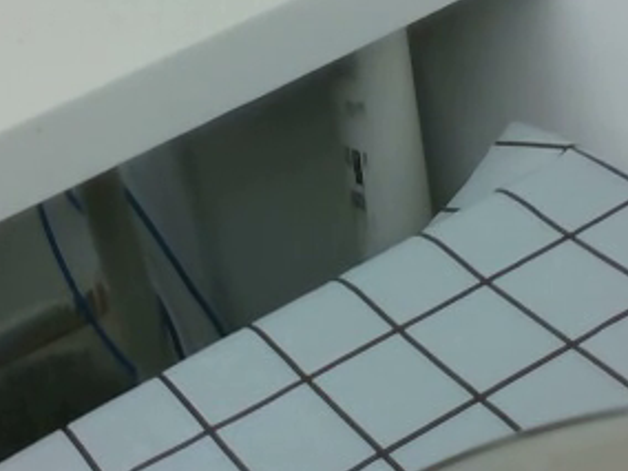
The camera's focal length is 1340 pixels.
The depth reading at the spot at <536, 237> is 44.9 cm.
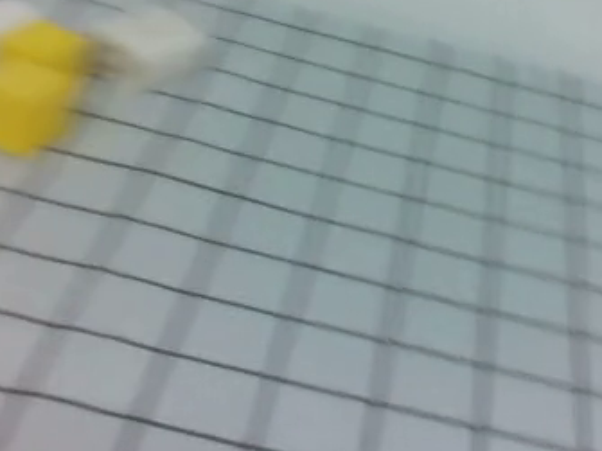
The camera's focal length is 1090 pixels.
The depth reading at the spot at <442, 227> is 59.8 cm.
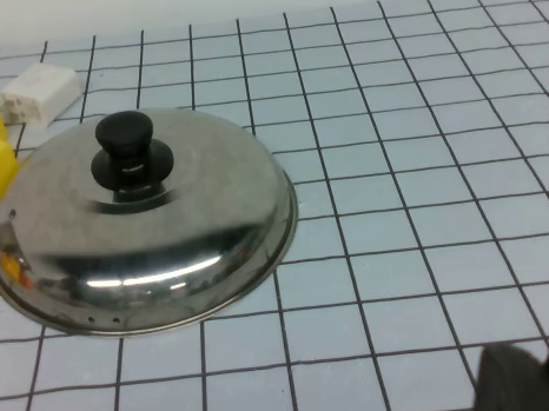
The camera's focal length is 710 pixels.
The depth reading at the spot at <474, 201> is 51.0 cm.
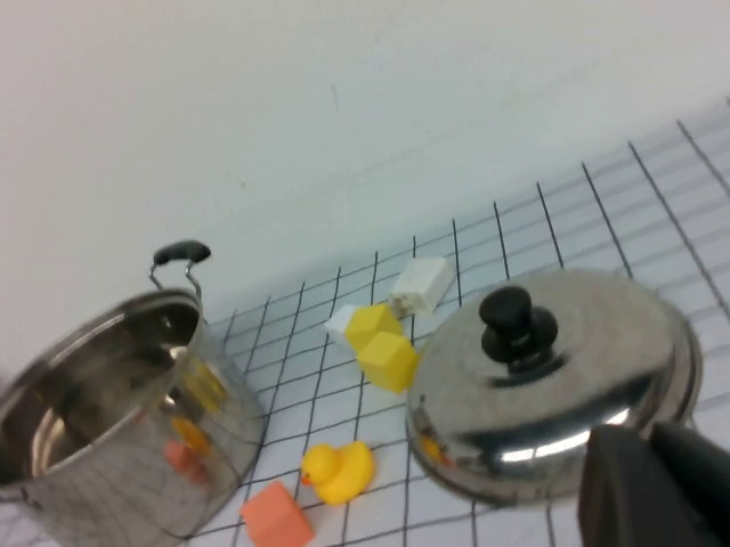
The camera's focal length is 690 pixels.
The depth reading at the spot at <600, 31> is 67.5 cm.
